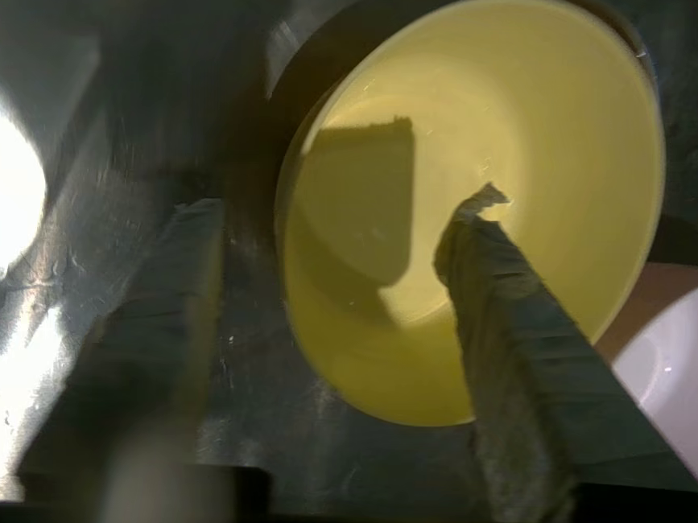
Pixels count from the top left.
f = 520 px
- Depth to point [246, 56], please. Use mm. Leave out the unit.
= 169
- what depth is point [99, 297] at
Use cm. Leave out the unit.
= 16.7
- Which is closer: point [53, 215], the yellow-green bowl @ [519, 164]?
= point [53, 215]
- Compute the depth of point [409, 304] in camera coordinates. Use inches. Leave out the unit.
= 8.5
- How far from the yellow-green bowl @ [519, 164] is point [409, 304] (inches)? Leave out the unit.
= 2.7
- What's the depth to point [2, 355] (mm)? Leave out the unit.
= 158
